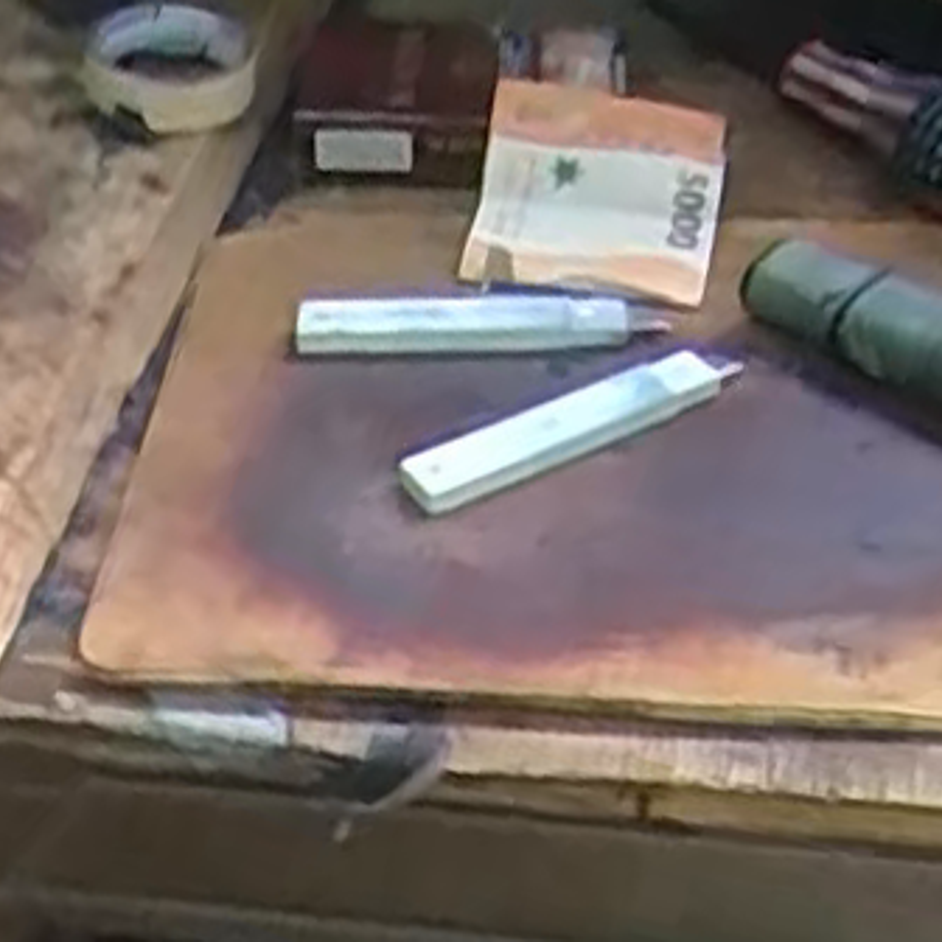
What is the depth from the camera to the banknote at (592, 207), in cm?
49.2
